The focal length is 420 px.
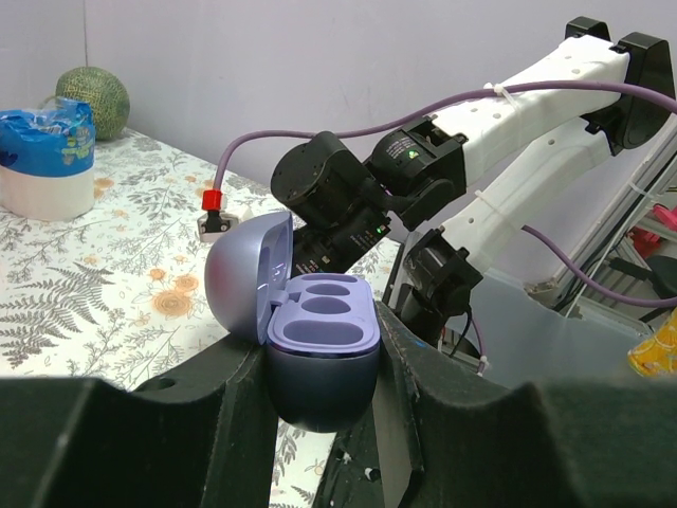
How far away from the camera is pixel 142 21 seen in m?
0.771

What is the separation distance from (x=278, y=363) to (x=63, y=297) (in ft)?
1.511

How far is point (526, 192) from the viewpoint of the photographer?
0.459 meters

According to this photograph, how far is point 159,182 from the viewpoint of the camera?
0.706 meters

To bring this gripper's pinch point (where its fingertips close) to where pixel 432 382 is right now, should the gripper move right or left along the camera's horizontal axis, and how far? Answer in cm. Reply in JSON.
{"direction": "right", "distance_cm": 2.0}

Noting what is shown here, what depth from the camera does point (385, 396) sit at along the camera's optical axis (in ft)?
0.328

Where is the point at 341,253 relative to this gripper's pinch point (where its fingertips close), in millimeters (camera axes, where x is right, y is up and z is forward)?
(11, 22, 234)

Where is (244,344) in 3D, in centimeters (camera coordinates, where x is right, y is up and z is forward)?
(-2.0, -2.1, 10.0)

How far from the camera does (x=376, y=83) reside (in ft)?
2.319

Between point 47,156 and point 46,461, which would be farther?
point 47,156

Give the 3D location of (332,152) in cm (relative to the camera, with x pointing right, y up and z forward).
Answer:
(0.2, 8.1, 32.2)

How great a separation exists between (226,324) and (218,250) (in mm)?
17

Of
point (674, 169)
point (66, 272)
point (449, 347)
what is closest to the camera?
point (66, 272)

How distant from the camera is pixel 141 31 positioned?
0.780 m

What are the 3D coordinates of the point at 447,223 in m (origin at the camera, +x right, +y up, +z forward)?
(0.143, 0.041, 0.502)

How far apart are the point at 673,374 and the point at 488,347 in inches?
12.09

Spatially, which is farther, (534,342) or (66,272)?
(534,342)

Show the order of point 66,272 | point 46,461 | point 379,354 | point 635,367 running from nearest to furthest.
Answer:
point 46,461
point 379,354
point 66,272
point 635,367

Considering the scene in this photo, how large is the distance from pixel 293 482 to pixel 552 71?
0.443 metres

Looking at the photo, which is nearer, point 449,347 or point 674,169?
point 449,347

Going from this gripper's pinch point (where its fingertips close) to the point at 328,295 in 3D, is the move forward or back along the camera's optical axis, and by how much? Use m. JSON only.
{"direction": "back", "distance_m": 0.034}

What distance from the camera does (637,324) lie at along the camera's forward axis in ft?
2.625

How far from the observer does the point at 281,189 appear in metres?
0.337

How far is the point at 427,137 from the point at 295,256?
0.539 ft

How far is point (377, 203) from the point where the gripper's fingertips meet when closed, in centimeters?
23.0

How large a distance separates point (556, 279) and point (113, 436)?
2.790 feet

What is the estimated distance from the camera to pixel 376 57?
2.254ft
